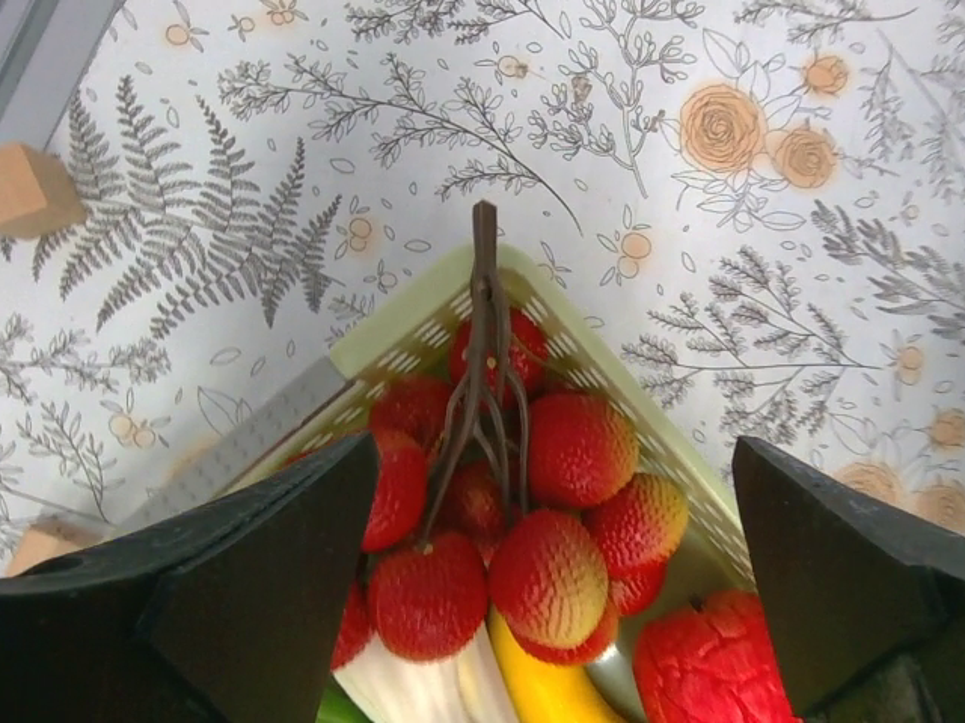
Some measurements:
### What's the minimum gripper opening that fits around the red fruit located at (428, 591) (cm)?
3.4 cm

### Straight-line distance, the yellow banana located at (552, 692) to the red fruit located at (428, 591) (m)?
0.083 m

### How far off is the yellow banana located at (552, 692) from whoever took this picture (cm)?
24.0 cm

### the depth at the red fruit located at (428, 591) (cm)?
18.9 cm

